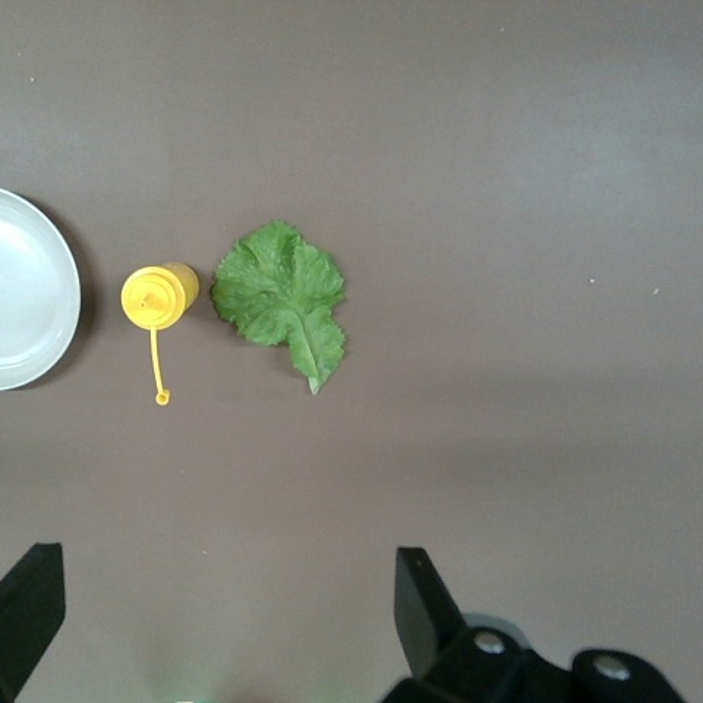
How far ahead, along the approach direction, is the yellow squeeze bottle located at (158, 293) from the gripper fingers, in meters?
0.260
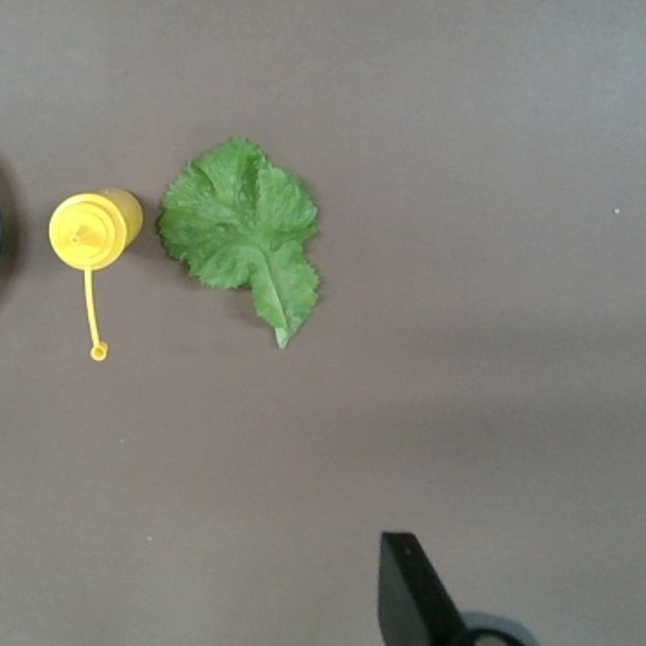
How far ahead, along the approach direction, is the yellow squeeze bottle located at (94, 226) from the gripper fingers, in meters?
0.256
